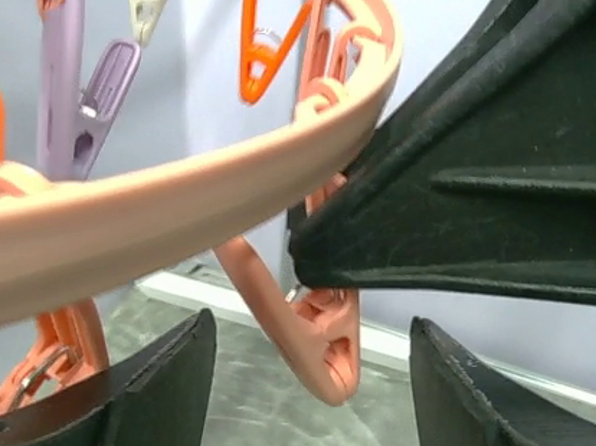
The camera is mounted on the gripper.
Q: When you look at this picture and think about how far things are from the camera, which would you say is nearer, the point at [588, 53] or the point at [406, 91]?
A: The point at [588, 53]
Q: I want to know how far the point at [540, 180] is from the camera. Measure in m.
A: Roughly 0.108 m
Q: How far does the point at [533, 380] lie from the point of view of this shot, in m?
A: Roughly 0.591 m
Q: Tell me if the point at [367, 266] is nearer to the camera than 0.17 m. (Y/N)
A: Y
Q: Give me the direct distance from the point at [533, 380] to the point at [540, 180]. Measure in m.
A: Roughly 0.557 m
